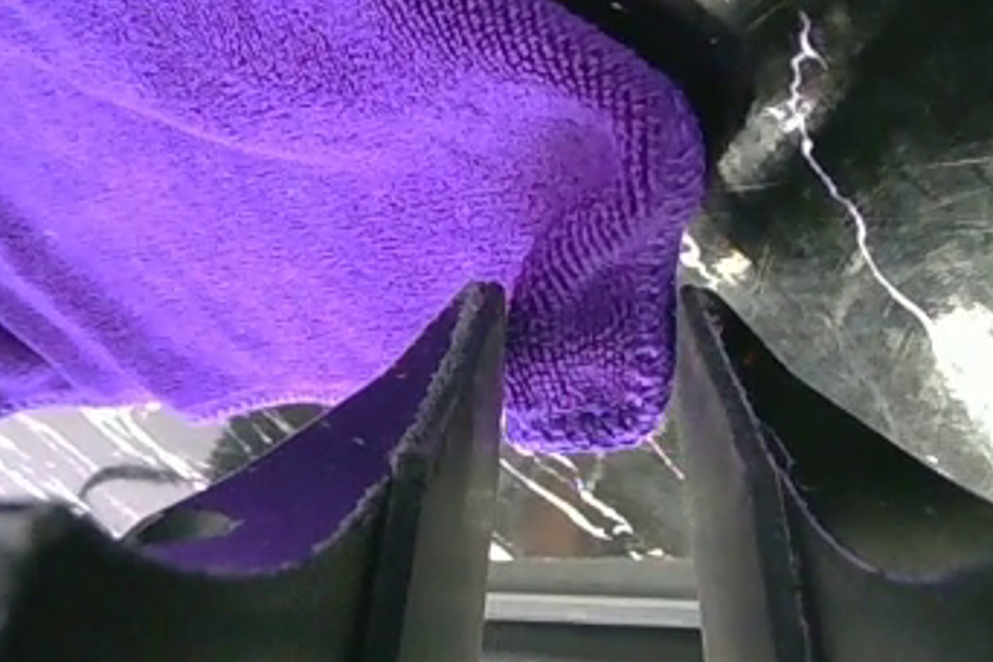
Operator: Please say distance from gripper finger tip until the purple towel at [146, 117]. Give it in centimeters. No need to be exact. Write numbers in words.
Robot: nine centimetres
